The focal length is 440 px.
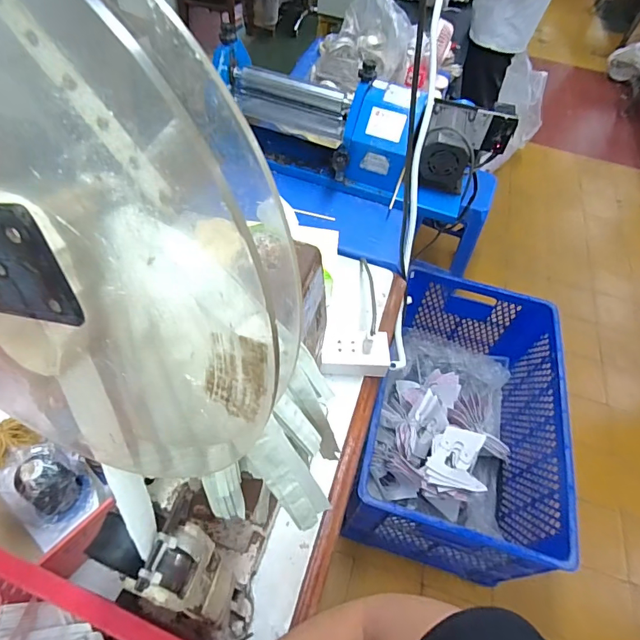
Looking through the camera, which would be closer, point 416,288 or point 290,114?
point 290,114

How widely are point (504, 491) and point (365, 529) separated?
1.485 ft

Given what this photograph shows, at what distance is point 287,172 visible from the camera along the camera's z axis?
106.4 centimetres

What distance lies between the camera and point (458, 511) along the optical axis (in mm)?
1341

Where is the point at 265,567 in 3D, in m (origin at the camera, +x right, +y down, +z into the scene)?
(-0.075, 0.337, 0.614)

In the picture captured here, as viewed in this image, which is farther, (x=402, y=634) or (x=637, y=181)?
(x=637, y=181)

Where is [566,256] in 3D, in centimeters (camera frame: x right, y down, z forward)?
(119.7, -31.0, 213.4)

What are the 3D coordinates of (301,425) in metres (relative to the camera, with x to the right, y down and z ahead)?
(-0.010, 0.058, 0.244)

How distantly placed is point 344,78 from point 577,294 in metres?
1.46

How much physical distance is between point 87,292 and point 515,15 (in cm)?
195.6

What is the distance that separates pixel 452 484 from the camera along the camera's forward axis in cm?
126.2

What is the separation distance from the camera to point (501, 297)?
142.4 cm

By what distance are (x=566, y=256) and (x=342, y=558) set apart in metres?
1.73

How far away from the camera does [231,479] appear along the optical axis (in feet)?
0.77

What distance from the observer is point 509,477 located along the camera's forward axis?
134.5cm

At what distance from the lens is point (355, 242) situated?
38.70 inches

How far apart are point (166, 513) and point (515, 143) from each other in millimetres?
2317

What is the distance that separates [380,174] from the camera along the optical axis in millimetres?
1009

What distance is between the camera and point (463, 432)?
136.1cm

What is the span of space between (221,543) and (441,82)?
1382 millimetres

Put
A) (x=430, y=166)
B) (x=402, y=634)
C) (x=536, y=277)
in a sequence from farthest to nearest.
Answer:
1. (x=536, y=277)
2. (x=430, y=166)
3. (x=402, y=634)

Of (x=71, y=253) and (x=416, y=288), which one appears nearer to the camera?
(x=71, y=253)

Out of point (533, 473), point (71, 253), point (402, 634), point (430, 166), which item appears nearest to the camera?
point (71, 253)
